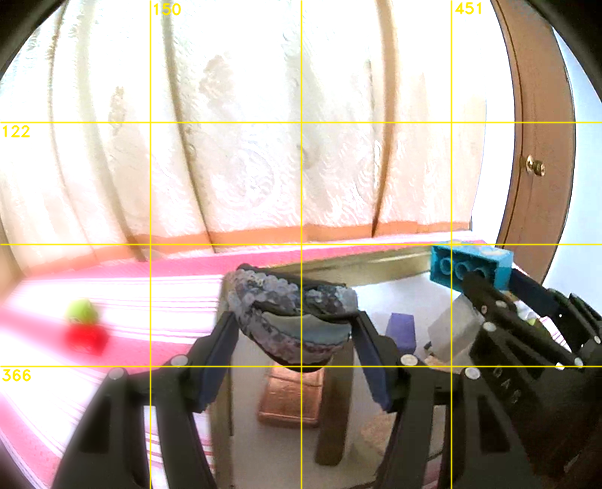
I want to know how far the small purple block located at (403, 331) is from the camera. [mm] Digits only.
154
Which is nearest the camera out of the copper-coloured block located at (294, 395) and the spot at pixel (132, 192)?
copper-coloured block located at (294, 395)
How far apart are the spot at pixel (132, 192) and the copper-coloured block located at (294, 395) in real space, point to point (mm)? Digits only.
365
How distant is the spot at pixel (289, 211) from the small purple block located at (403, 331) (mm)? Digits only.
242
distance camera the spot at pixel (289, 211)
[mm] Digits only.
341
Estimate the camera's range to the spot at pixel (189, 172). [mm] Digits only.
293
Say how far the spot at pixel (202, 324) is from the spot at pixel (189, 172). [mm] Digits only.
213
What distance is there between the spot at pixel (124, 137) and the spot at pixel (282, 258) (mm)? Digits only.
316
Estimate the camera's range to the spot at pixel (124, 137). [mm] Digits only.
241
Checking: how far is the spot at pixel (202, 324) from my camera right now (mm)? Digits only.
227
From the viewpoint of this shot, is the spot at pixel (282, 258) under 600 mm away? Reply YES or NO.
YES.
